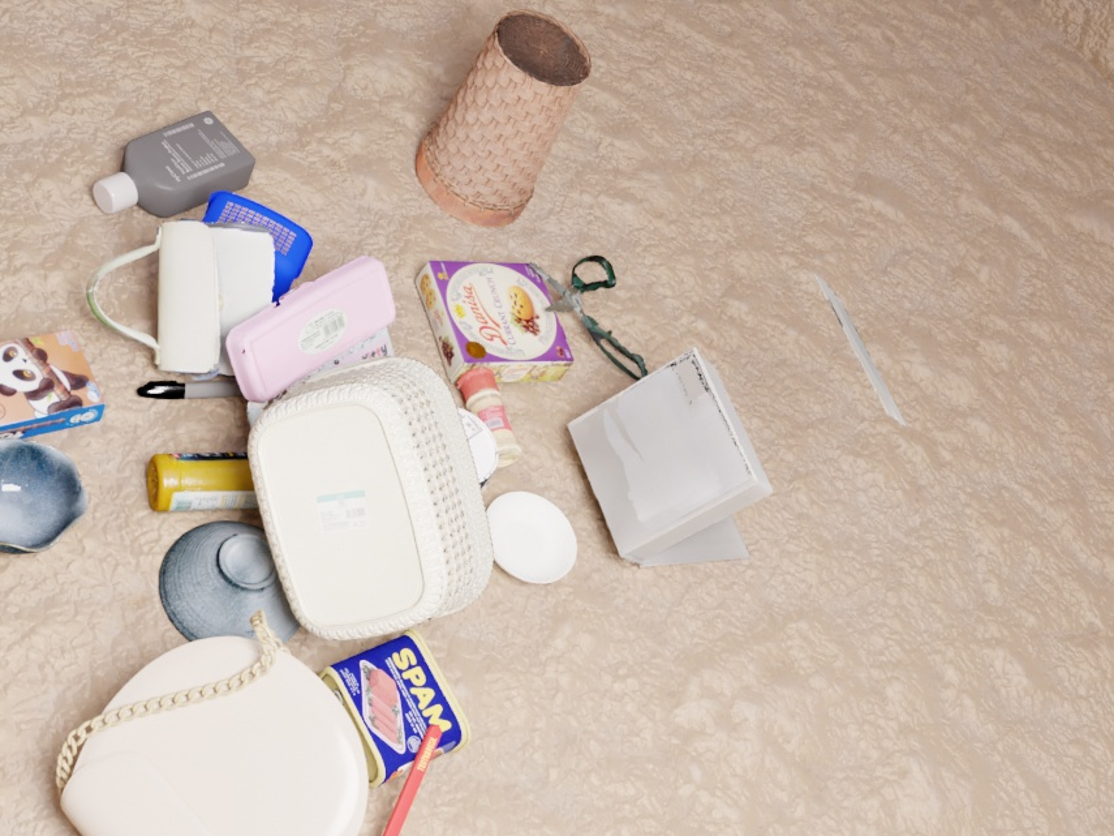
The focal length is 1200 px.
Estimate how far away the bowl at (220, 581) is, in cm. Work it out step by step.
Edges: (158, 588), (282, 589)
Real size: about 11.0 cm
Apparent size = sqrt((282 - 158)^2 + (589 - 588)^2) = 124 px
Depth = focal length * real size / apparent size = 1200 * 11.0 / 124 = 106.5 cm
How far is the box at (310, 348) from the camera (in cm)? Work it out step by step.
Edges: (236, 380), (386, 274)
Real size: about 18.1 cm
Apparent size = sqrt((386 - 236)^2 + (380 - 274)^2) = 184 px
Depth = focal length * real size / apparent size = 1200 * 18.1 / 184 = 118.0 cm
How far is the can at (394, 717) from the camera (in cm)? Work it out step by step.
Edges: (388, 640), (442, 755)
Real size: about 11.2 cm
Apparent size = sqrt((442 - 388)^2 + (755 - 640)^2) = 127 px
Depth = focal length * real size / apparent size = 1200 * 11.2 / 127 = 105.8 cm
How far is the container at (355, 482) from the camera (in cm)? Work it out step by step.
Edges: (332, 370), (409, 629)
Real size: about 23.3 cm
Apparent size = sqrt((409 - 332)^2 + (629 - 370)^2) = 270 px
Depth = focal length * real size / apparent size = 1200 * 23.3 / 270 = 103.6 cm
